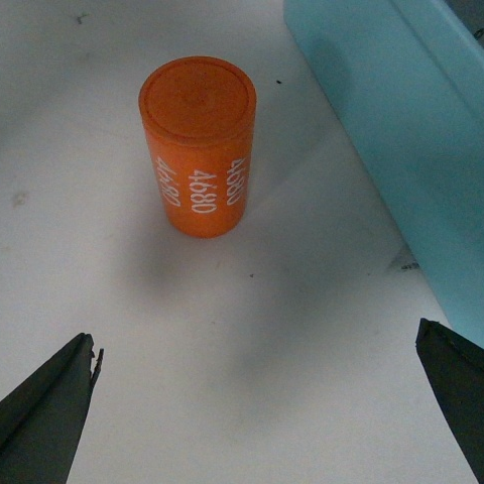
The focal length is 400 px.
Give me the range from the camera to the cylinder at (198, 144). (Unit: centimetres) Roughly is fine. 15
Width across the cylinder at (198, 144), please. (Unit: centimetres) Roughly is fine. 4
